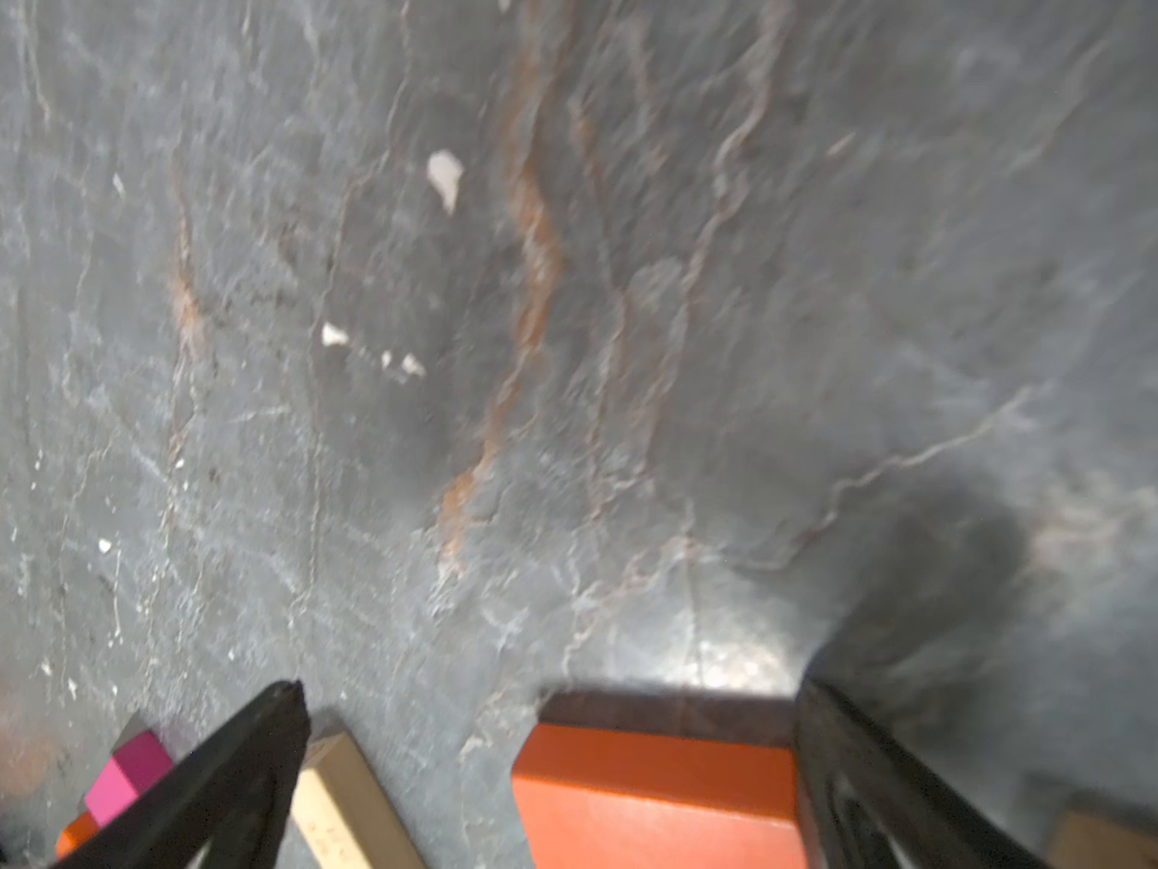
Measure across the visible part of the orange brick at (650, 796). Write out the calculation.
Real size ≈ 6.0 cm
Endpoints: (515, 796), (799, 796)
Apparent size = 799 - 515 = 284 px
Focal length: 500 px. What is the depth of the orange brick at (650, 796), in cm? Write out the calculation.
Distance from the camera = focal length · real size / apparent size = 500 · 6.0 / 284 = 10.6 cm
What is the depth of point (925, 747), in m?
0.089
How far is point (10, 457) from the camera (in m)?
0.219
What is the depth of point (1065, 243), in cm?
6.7
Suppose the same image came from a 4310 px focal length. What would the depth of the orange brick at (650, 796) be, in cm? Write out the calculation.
Distance from the camera = focal length · real size / apparent size = 4310 · 6.0 / 284 = 91.1 cm
